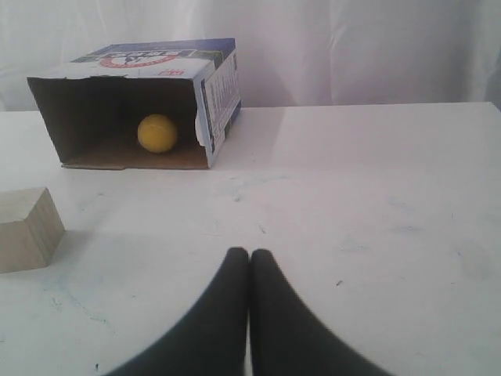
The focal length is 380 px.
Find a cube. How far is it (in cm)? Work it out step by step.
Position in the image: (32, 229)
Edges: (32, 189), (32, 269)
Size in pixels = 269 - 189 = 80 px
Physical size ≈ 8.3 cm
Depth = focal length * physical size / size in pixels = 380 * 8.3 / 80 = 39.4 cm
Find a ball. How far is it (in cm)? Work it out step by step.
Position in the image: (157, 131)
Edges: (138, 133), (177, 133)
Size in pixels = 177 - 138 = 39 px
Physical size ≈ 5.9 cm
Depth = focal length * physical size / size in pixels = 380 * 5.9 / 39 = 57.5 cm
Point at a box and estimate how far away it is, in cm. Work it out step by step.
Position in the image: (95, 99)
Edges: (41, 112), (240, 102)
Size in pixels = sqrt((240 - 41)^2 + (112 - 102)^2) = 199 px
Physical size ≈ 32.5 cm
Depth = focal length * physical size / size in pixels = 380 * 32.5 / 199 = 62.1 cm
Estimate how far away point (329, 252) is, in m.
0.384
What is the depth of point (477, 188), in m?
0.452
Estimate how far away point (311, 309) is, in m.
0.328
